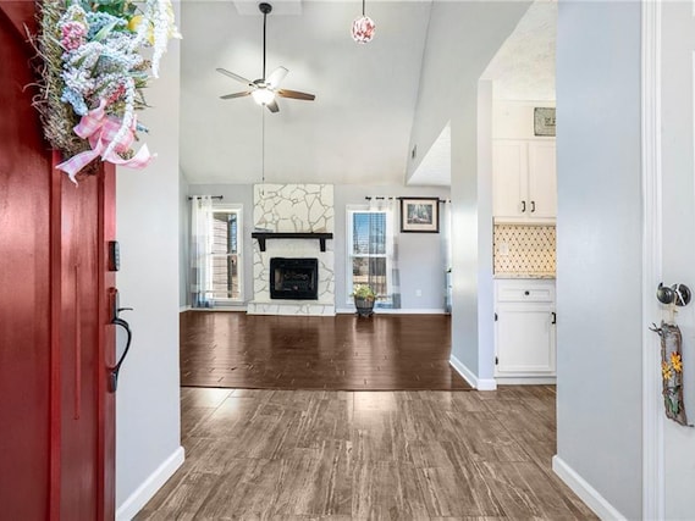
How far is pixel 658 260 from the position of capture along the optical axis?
123 centimetres

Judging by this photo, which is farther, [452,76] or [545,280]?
[452,76]

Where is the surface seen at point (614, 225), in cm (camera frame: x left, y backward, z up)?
(-105, -142, 14)

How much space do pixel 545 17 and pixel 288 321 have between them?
5.52 meters

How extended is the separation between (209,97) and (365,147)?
8.83ft

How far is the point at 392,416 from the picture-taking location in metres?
2.48

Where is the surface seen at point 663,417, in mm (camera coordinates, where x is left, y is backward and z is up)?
(-1064, -1206, -530)

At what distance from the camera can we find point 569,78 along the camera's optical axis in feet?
5.67

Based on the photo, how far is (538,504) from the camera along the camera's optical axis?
155 centimetres

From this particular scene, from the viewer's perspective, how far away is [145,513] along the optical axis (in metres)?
1.55

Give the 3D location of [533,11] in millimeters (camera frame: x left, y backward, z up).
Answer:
(-1086, -2125, 1454)

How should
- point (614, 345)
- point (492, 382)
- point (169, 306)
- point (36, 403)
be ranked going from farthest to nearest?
point (492, 382) → point (169, 306) → point (614, 345) → point (36, 403)

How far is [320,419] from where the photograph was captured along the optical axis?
96.6 inches

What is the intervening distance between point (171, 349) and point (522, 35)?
2.77 metres

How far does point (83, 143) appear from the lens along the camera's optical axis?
0.92 m

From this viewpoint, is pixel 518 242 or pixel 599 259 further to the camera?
pixel 518 242

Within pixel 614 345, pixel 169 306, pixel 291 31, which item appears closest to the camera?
pixel 614 345

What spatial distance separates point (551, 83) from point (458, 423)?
2.73 meters

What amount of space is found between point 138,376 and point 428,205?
644 centimetres

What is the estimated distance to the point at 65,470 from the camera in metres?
0.99

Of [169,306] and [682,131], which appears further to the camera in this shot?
[169,306]

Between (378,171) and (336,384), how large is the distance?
16.1 feet

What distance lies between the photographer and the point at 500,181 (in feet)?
10.8
